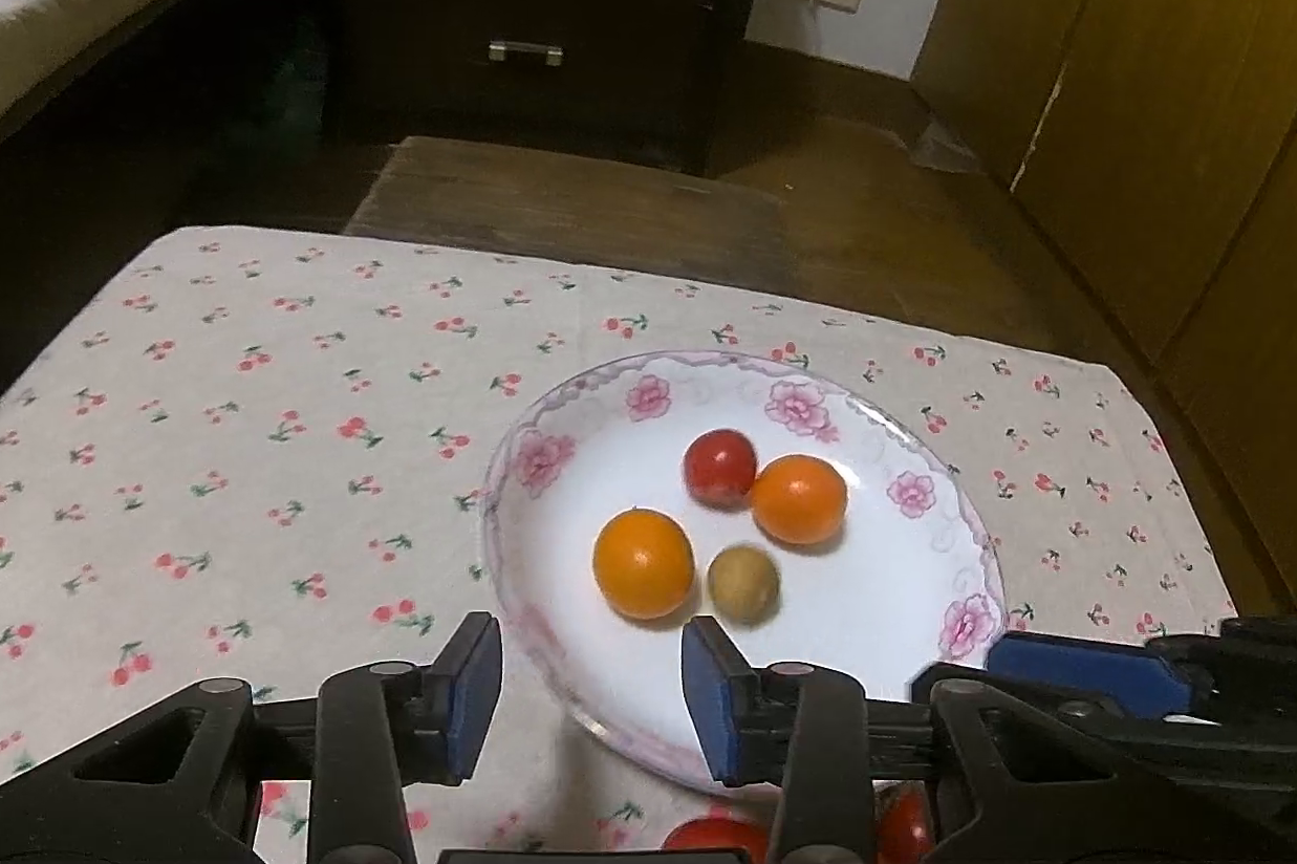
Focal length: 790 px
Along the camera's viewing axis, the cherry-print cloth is 0.282 m out.
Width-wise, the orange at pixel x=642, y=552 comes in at 0.032 m.
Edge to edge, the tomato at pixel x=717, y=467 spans 0.028 m.
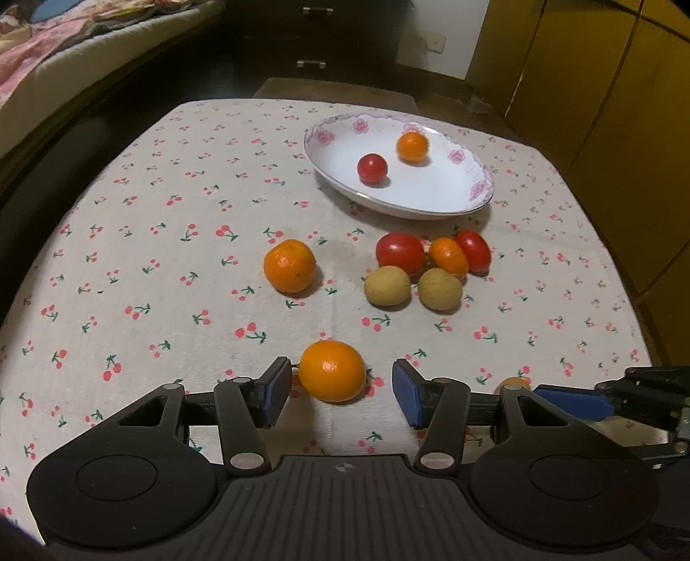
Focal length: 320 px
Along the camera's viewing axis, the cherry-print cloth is 0.197 m out.
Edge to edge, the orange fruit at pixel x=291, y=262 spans 0.033 m.
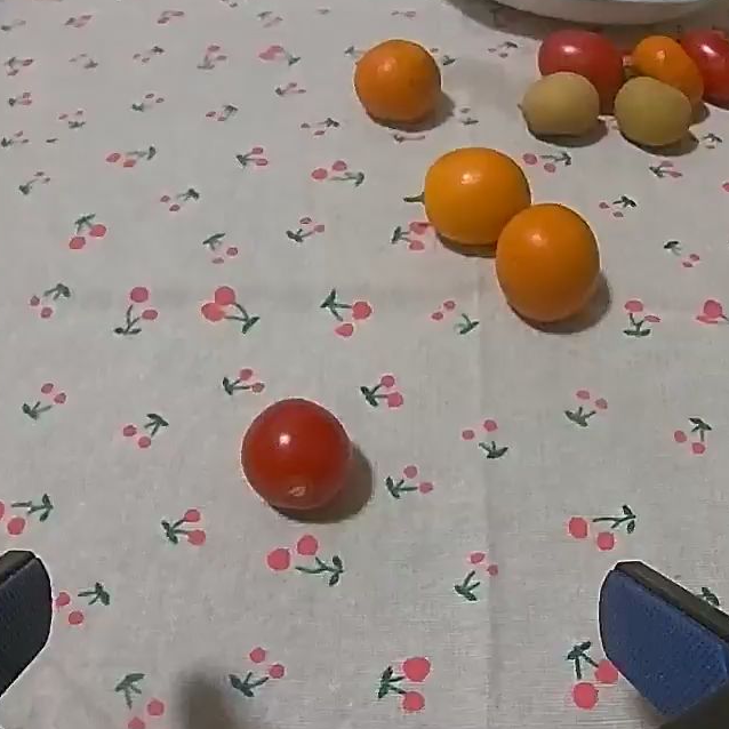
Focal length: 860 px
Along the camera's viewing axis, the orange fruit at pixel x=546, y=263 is 0.250 m out.
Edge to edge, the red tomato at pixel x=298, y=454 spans 0.029 m.
